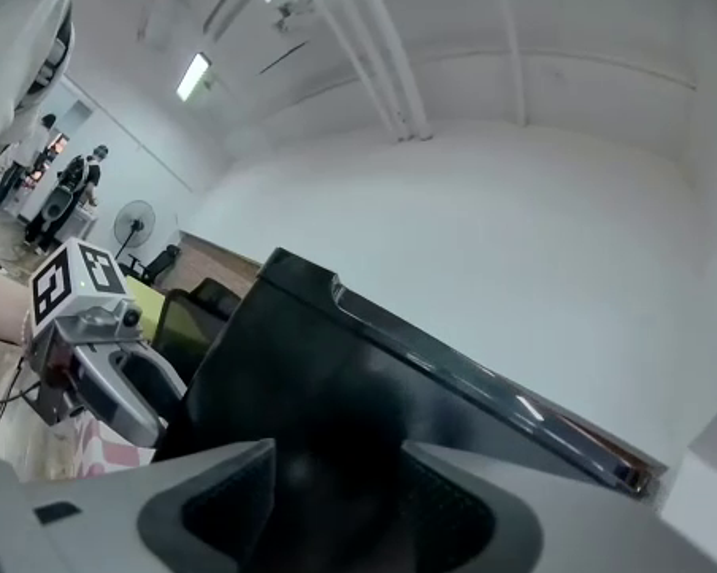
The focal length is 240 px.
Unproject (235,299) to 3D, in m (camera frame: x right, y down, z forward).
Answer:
(-0.745, 0.063, 1.346)

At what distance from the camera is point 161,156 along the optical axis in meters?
3.309

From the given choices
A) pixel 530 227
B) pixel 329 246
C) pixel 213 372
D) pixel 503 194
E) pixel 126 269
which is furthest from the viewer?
pixel 126 269

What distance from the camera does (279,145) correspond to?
318.2cm

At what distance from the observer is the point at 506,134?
1.369 metres

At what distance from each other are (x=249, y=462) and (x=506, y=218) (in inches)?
49.75

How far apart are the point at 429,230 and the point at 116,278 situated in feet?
3.911

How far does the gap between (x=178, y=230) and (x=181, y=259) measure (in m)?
1.016

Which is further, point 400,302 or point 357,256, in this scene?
point 357,256

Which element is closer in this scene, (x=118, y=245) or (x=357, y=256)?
(x=357, y=256)

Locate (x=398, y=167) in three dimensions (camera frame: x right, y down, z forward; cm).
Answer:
(28.1, -81.4, 159.2)

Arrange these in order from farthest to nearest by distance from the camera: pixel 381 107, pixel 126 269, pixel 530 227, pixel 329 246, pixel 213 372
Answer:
pixel 126 269, pixel 381 107, pixel 329 246, pixel 530 227, pixel 213 372

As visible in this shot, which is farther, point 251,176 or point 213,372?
point 251,176

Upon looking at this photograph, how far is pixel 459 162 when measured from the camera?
137.5 centimetres

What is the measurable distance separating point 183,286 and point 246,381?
129.57 inches

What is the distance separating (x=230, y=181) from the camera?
3.498m

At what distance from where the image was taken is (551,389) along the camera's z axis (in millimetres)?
616

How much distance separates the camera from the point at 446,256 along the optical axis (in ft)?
3.472

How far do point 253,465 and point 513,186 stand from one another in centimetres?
146.1

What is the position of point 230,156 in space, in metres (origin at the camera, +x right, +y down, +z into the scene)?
(-2.472, -2.690, 4.224)

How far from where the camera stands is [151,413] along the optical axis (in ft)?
0.391

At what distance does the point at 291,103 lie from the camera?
242.2cm

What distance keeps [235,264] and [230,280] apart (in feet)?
0.651
